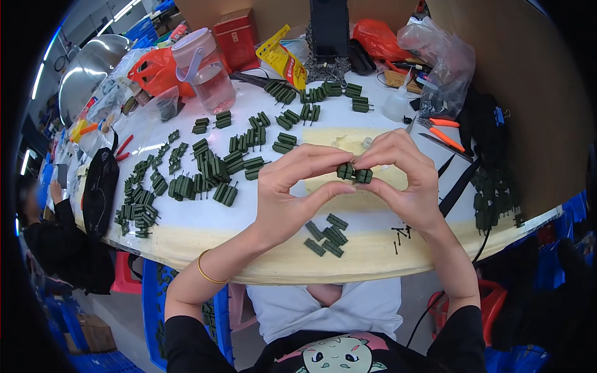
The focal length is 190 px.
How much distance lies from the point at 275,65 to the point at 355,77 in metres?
0.196

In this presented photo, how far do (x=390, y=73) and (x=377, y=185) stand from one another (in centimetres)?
36.2

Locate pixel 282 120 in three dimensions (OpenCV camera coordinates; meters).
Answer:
(-0.049, -0.123, 0.338)

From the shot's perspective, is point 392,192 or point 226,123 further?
point 226,123

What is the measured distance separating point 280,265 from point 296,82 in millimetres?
350

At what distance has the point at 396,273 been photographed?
25.4cm

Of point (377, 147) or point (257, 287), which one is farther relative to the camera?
point (257, 287)

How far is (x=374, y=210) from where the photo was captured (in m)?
0.282

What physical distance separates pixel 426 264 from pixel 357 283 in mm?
264

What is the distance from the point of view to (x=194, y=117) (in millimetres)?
381

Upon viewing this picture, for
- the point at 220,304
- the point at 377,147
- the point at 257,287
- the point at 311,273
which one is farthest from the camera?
the point at 257,287

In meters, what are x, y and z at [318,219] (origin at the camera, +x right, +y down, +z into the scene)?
(0.014, 0.048, 0.280)

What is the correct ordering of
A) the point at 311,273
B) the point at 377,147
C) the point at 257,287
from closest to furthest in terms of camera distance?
1. the point at 377,147
2. the point at 311,273
3. the point at 257,287

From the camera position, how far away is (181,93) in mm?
418

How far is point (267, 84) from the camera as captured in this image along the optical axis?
0.378 metres

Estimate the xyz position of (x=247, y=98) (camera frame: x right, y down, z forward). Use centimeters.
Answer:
(-14.0, -20.0, 38.4)

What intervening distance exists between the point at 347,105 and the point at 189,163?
342 millimetres

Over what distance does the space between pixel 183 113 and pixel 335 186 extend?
0.447m

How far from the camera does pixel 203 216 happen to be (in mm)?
294

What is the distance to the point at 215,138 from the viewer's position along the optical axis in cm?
34.7

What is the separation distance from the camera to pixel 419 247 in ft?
0.845

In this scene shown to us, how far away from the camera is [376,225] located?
275mm

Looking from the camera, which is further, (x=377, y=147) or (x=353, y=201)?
(x=353, y=201)
